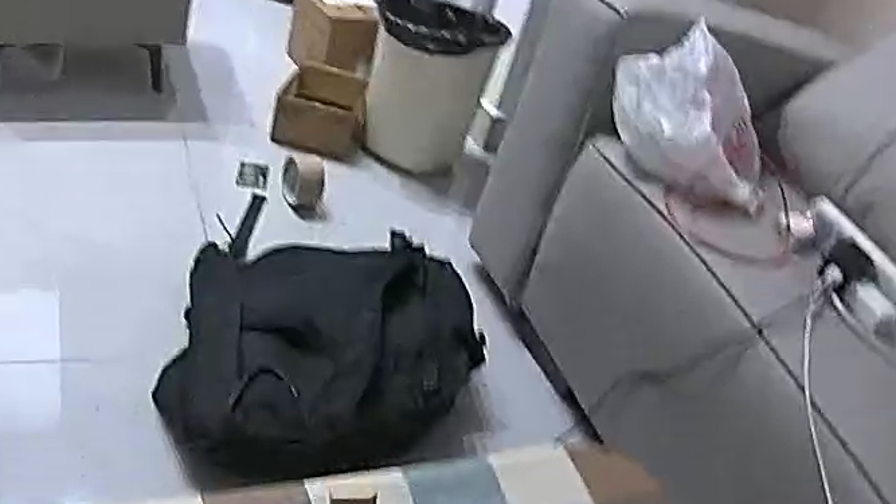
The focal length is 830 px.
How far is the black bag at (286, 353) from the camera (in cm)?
99.4
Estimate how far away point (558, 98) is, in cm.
105.5
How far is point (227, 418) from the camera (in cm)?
88.0
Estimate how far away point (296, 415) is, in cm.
89.2
